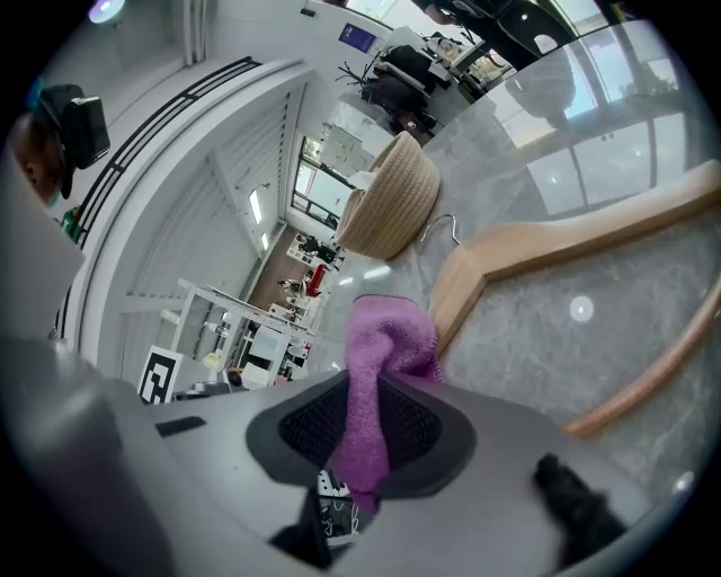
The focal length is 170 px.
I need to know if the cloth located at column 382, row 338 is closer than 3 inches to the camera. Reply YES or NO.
NO.

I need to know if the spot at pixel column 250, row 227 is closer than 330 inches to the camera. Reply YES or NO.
YES.

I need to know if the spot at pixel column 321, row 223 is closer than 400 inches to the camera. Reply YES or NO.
YES.

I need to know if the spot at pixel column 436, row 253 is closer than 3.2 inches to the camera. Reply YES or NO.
NO.

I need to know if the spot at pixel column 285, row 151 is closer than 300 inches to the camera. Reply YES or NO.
YES.

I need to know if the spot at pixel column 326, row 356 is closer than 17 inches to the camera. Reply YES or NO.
YES.

